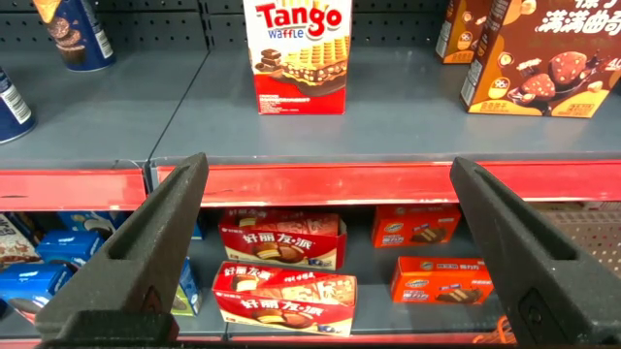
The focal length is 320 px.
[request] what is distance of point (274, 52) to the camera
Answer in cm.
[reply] 34.6
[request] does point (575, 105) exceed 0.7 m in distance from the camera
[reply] no
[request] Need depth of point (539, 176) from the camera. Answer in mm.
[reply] 322
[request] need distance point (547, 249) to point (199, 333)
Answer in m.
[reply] 0.636
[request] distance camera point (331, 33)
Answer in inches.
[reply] 13.1
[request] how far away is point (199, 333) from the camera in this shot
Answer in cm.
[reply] 58.7
